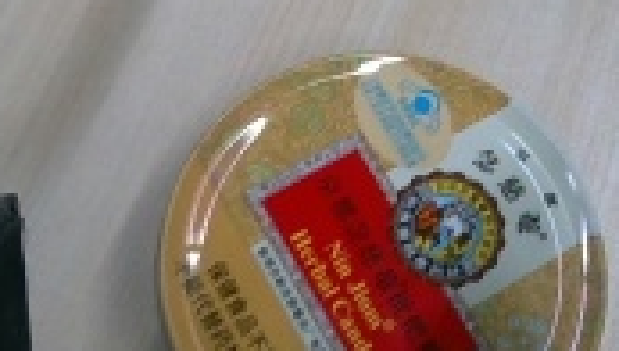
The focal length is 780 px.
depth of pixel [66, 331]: 13.7 cm
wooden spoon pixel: not found
